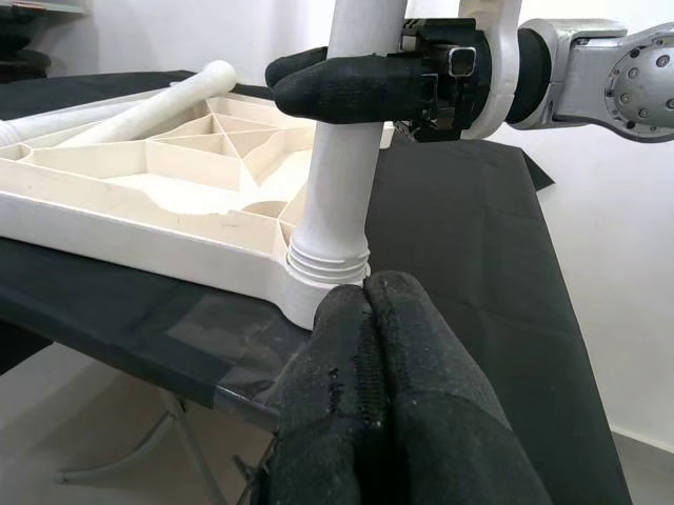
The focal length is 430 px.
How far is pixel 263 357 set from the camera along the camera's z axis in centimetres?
23.7

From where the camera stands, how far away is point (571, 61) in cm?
21.0

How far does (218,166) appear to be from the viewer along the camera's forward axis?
1.218ft

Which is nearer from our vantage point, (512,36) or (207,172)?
(512,36)

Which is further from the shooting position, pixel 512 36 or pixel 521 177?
pixel 521 177

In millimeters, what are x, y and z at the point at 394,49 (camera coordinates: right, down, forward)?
(25, -92, 191)

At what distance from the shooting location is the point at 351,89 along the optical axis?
17.7 centimetres

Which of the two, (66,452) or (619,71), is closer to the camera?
(619,71)

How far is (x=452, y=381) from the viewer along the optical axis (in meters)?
0.061

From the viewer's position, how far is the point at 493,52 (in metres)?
0.185

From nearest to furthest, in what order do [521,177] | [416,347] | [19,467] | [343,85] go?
[416,347] → [343,85] → [521,177] → [19,467]

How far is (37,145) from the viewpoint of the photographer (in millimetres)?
320

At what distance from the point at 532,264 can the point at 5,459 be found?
3.231 ft

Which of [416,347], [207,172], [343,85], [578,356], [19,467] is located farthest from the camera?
[19,467]

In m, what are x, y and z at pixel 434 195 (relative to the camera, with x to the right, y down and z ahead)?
(0.111, -0.066, 0.493)

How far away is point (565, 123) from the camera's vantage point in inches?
8.87

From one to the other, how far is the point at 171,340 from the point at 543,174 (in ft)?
2.461

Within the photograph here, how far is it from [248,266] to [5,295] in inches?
5.73

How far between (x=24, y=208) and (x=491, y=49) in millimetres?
298

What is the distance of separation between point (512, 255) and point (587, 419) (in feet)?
0.597

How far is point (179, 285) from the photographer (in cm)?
28.3

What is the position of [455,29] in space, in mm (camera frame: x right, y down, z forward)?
(51, -97, 184)
